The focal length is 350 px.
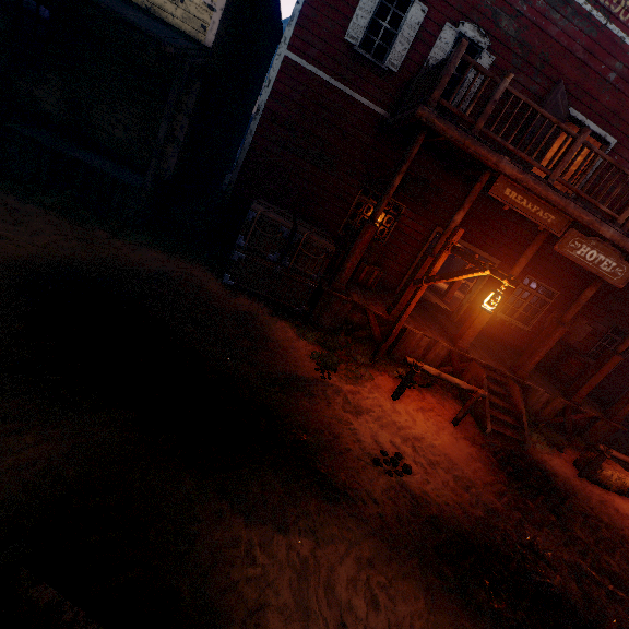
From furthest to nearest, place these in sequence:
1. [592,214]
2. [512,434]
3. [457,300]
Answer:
[457,300], [512,434], [592,214]

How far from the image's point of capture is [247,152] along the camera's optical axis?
944cm

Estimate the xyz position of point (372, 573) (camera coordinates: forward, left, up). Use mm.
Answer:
(3456, -595, -2633)

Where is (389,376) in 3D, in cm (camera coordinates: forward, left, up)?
(788, -170, -140)

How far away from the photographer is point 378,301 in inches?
360

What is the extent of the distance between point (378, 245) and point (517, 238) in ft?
15.3

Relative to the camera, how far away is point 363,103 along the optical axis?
30.0 ft

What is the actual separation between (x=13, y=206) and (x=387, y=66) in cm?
871

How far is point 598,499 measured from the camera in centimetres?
753

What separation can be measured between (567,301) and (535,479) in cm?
720

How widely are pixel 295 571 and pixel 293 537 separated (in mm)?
302

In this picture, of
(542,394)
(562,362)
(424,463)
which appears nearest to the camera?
(424,463)

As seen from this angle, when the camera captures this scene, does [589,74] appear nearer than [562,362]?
Yes

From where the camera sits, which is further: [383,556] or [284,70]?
[284,70]

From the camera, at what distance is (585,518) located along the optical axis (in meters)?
6.56

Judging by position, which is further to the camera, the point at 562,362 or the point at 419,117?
the point at 562,362

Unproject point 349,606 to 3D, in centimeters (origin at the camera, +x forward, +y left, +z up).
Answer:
(305, -32, -263)

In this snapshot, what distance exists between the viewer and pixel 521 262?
26.9 feet

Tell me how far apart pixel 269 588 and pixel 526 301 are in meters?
11.8

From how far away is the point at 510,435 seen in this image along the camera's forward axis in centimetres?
788

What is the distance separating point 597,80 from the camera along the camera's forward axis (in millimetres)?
9230

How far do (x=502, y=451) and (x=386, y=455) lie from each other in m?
3.68

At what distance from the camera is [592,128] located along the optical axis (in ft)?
31.3
